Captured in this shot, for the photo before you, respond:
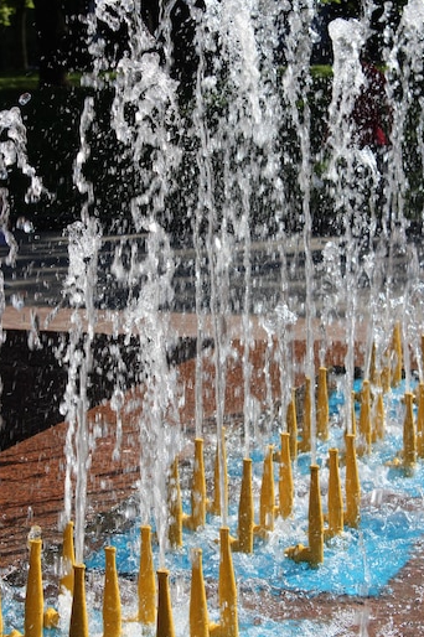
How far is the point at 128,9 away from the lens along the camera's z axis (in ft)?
101

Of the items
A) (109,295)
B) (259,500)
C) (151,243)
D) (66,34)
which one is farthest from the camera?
(66,34)

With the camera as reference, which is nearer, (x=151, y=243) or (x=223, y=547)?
(x=223, y=547)

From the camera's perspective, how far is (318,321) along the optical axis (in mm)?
14086

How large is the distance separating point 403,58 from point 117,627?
30.8 metres

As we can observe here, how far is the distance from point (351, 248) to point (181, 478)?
12.3m

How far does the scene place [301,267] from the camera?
2021cm

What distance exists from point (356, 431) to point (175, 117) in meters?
19.9

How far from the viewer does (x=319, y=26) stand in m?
57.4

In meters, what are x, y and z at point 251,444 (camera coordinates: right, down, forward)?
(0.18, 0.59, 10.23)

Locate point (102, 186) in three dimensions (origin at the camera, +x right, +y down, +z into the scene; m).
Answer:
(-1.49, -1.79, 29.37)

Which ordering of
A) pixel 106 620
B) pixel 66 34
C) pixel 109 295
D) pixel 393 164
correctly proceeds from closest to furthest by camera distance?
pixel 106 620 < pixel 109 295 < pixel 393 164 < pixel 66 34

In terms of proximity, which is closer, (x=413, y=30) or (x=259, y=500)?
(x=259, y=500)

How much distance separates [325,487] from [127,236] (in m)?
16.7

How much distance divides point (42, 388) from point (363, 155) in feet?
43.5

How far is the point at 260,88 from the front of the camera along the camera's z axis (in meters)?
28.0

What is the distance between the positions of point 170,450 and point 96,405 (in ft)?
4.60

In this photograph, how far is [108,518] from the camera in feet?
26.4

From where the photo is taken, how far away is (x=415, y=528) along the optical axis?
806 centimetres

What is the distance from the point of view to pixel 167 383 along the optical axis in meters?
11.1

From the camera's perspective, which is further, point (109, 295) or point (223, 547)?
point (109, 295)

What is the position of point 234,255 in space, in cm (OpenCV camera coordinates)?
(22, -61, 2116)

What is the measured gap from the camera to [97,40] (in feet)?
138
